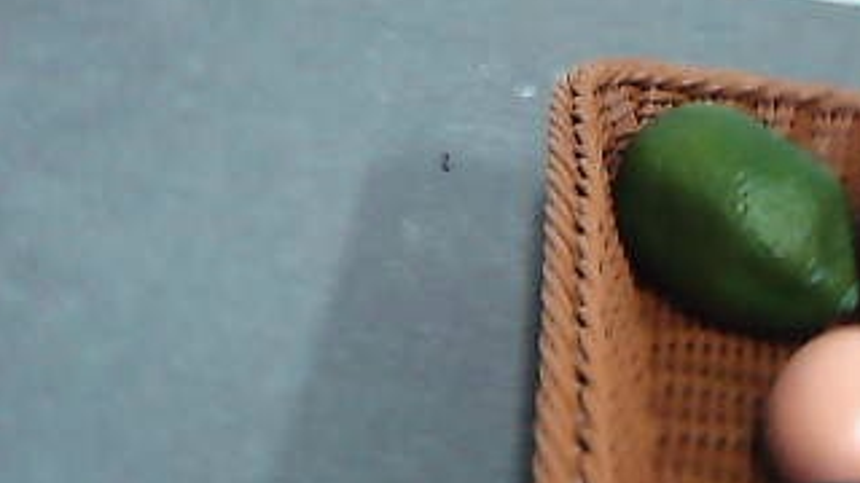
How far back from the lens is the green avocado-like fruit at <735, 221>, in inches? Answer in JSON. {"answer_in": 13.8}
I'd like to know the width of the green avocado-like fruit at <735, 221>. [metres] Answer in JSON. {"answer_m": 0.057}
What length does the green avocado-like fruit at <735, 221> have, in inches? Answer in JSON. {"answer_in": 3.2}
